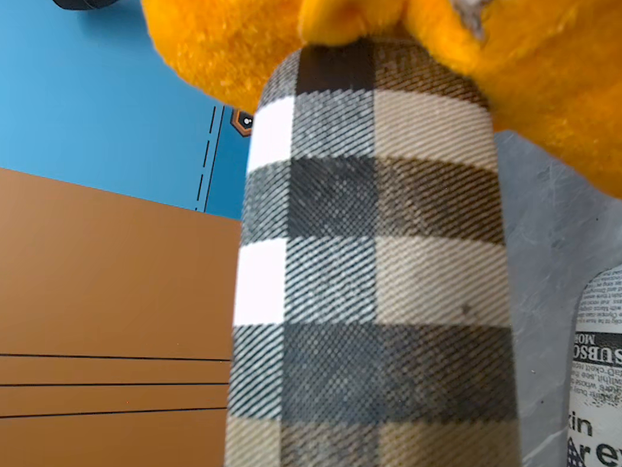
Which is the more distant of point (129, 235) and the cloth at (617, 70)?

It's point (129, 235).

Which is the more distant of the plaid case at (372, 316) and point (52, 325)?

It's point (52, 325).

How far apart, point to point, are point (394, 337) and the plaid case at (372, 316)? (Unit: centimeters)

approx 0.5 cm

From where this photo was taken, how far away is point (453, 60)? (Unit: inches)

Estimated at 2.9 in.

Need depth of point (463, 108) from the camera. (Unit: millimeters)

Approximately 76 mm.

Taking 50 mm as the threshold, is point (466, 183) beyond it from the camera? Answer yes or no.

Yes

